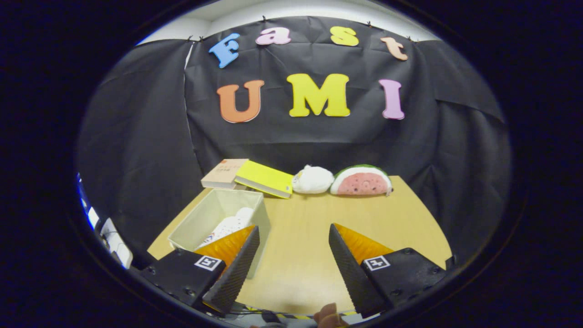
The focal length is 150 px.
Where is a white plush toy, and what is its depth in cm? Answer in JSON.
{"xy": [312, 179], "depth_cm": 58.1}
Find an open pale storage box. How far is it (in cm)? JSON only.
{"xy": [206, 217], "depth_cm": 37.1}
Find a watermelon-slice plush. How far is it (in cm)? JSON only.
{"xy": [361, 181], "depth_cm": 55.0}
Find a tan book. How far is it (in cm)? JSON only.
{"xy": [224, 172], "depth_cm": 56.6}
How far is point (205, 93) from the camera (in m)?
0.649
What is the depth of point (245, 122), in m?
0.730
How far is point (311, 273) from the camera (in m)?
0.261
